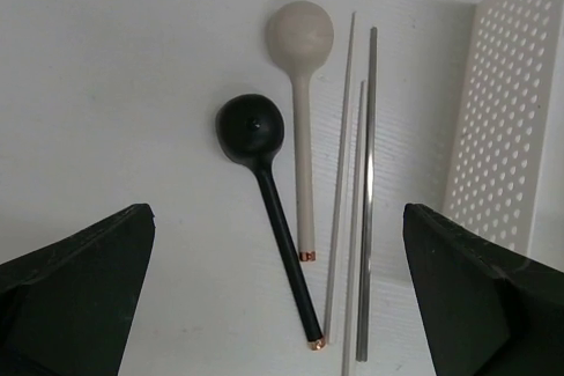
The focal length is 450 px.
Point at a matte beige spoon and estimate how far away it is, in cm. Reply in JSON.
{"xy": [301, 30], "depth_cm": 29.6}
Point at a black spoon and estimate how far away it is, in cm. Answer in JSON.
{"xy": [249, 123], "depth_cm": 28.8}
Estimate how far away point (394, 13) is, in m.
0.331
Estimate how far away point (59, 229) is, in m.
0.289
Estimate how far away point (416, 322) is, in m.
0.317
